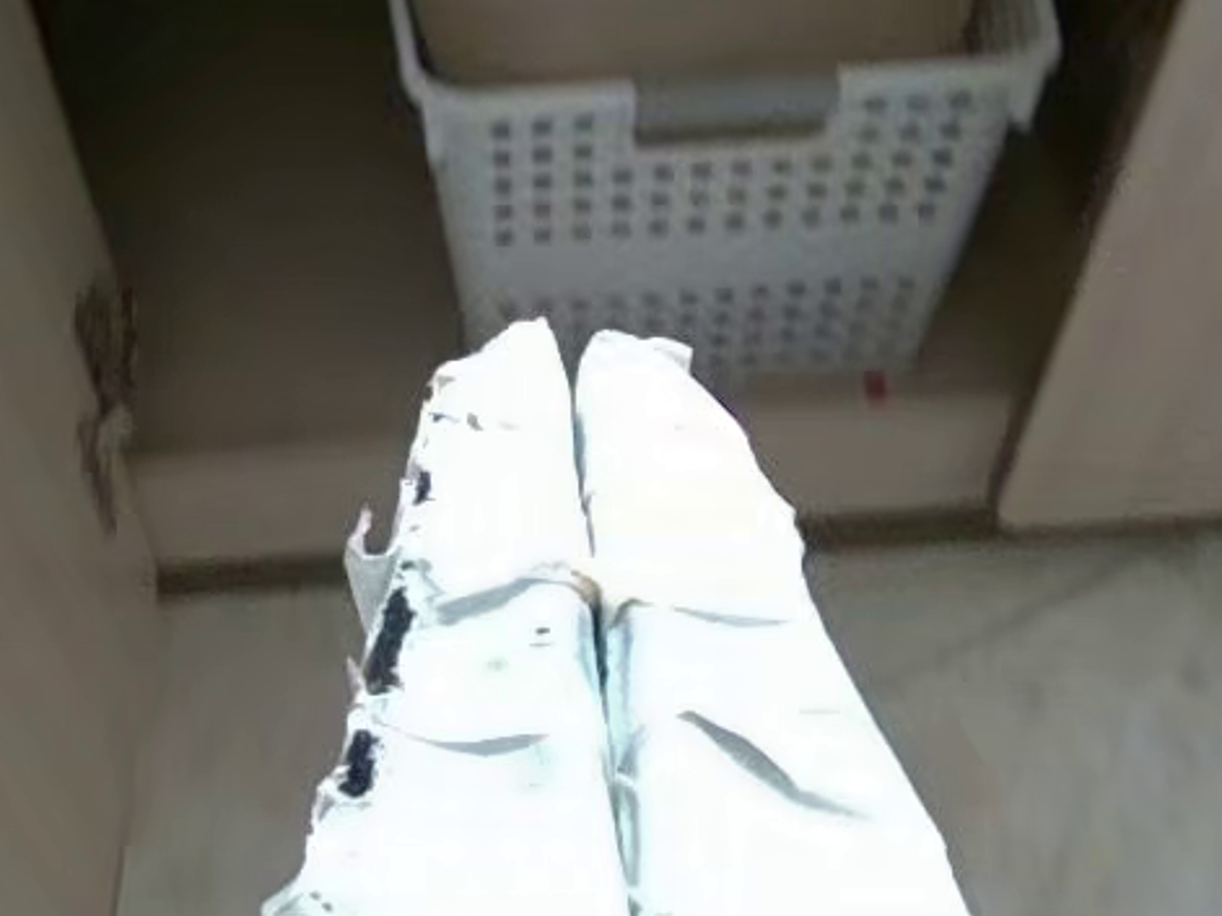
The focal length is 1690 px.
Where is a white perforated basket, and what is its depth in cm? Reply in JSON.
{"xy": [730, 219], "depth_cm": 71.9}
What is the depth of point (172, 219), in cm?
89.9
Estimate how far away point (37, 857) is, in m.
0.64
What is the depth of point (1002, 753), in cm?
78.1
